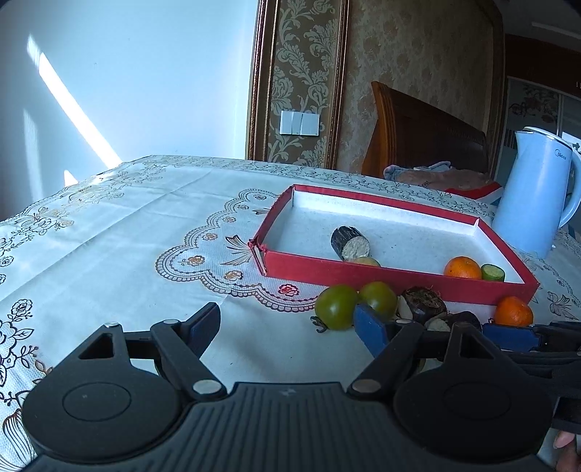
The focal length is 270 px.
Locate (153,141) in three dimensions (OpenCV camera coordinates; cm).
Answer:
(-44.3, -33.1, 78.0)

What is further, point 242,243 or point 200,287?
point 242,243

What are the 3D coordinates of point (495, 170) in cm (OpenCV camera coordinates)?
(260.1, -89.4, 257.5)

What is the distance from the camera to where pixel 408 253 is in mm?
309

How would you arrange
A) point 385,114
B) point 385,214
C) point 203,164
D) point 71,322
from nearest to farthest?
point 71,322 → point 385,214 → point 203,164 → point 385,114

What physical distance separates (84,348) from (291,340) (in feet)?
0.466

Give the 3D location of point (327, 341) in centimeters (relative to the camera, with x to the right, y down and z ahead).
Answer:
(2.9, 7.2, 18.5)

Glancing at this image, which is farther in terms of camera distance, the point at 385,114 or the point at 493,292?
the point at 385,114

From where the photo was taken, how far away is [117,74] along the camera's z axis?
61.2 centimetres

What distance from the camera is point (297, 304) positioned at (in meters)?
0.219

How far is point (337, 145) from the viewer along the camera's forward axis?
1.162 metres

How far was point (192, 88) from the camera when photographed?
0.752m

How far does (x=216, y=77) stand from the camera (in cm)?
76.4

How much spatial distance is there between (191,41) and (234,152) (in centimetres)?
43.7

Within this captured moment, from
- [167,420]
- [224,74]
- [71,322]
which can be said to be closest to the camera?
[167,420]

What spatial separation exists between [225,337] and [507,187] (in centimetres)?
54.6

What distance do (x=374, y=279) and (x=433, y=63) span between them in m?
1.805

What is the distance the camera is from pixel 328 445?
4.1 centimetres

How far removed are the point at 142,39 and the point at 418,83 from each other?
4.752 feet

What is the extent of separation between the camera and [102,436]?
0.035 metres

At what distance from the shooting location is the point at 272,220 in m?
0.305

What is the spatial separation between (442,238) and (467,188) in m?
1.156

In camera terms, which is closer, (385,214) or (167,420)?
(167,420)
